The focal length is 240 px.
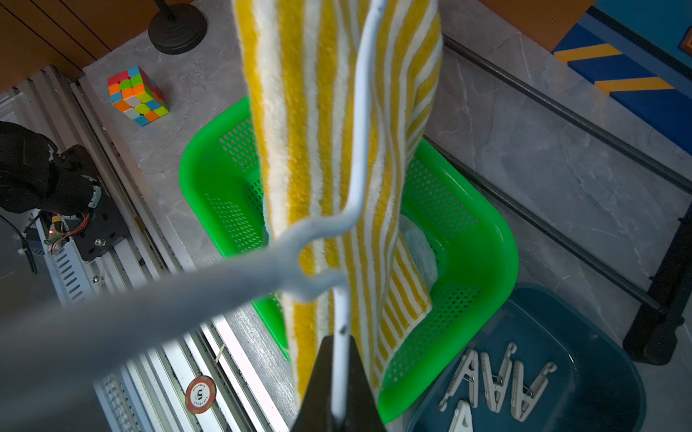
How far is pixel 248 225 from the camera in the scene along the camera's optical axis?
35.6 centimetres

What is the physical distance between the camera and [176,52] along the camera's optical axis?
48.3 centimetres

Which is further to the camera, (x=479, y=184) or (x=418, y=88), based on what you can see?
(x=479, y=184)

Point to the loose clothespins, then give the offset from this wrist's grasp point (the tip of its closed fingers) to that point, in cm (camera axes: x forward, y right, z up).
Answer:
[498,377], offset (21.1, 20.1, -14.6)

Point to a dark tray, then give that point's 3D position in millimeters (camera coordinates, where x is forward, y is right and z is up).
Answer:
(599, 373), at (282, 304, -177)

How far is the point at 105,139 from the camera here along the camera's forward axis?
45.1 cm

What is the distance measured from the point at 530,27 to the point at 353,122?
1.853ft

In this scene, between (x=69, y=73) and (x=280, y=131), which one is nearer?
(x=280, y=131)

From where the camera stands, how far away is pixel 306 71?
9.4 centimetres

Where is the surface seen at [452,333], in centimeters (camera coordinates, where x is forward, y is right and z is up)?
(24.2, 11.4, -11.5)

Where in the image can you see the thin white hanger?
[339, 310]

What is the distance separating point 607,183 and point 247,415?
618mm

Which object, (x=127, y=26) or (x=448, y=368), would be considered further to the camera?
(x=127, y=26)

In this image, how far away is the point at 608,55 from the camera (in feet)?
1.290

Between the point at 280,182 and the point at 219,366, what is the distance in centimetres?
35.7

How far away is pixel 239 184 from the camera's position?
38.8 cm

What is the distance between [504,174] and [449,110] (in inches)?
5.30

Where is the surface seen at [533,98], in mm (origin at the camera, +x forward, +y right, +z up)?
(419, 337, 181)

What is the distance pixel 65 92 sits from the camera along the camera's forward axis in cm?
47.8

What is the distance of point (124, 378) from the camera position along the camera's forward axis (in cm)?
33.2
